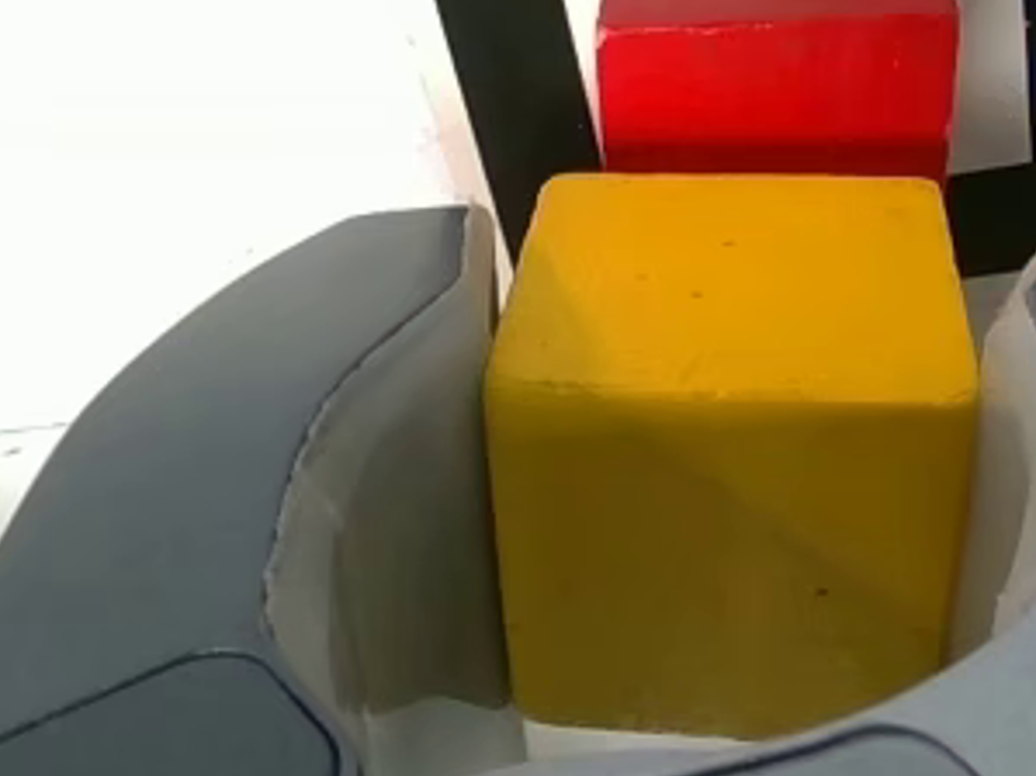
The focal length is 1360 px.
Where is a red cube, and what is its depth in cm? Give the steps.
Location: (774, 36)
Opposite edges: (598, 35), (961, 44)
Span in the image = sqrt((961 - 598)^2 + (44 - 35)^2) = 363 px
Actual span ≈ 4.0 cm
Depth = focal length * actual span / span in the image = 1360 * 4.0 / 363 = 15.0 cm
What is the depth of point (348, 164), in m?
0.212
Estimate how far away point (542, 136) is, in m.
0.205
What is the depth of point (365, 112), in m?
0.206
